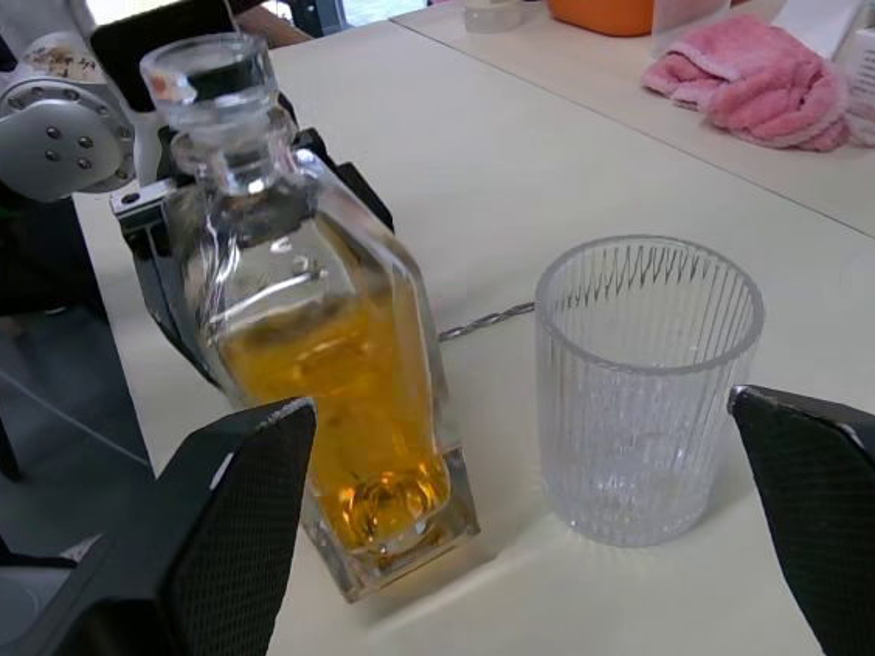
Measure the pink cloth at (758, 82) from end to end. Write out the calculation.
Physical span ≈ 17.3 cm
Endpoints: (680, 39), (873, 145)
Span in the image = √((873 − 680)² + (145 − 39)²) = 220 px
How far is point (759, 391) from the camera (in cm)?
9.7
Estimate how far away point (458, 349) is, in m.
0.319
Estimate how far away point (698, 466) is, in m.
0.203
